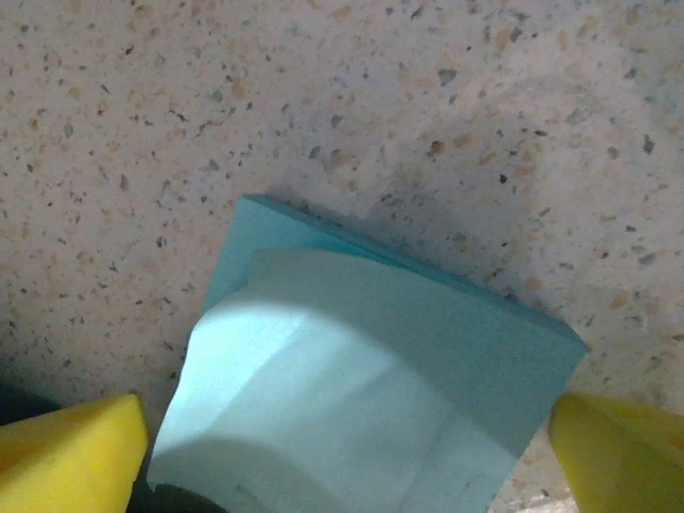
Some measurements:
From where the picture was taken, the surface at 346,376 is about 3.6 in away.
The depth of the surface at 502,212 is 3.5 in.
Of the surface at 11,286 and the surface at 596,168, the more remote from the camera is the surface at 11,286.
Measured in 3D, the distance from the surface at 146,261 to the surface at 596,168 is 4.3 in.
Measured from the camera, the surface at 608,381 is 3.5 in away.
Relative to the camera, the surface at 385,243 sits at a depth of 3.8 in.
